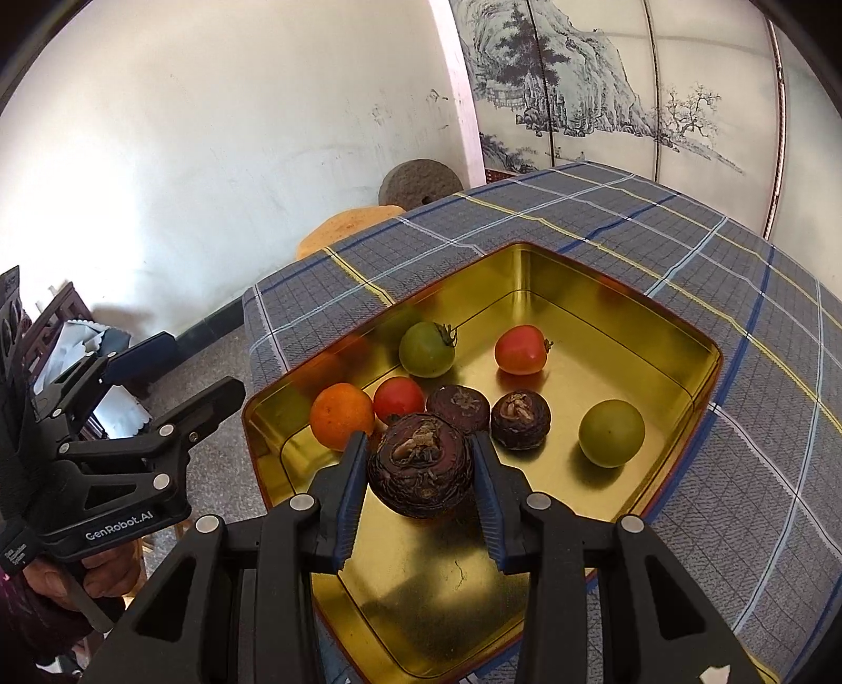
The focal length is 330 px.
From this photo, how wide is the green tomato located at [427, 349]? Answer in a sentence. The green tomato located at [427, 349] is roughly 36 mm across.
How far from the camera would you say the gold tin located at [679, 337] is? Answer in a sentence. From the lens, the gold tin located at [679, 337] is about 149 mm away.
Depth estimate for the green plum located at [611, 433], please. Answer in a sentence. The distance between the lens and the green plum located at [611, 433] is 134 mm.
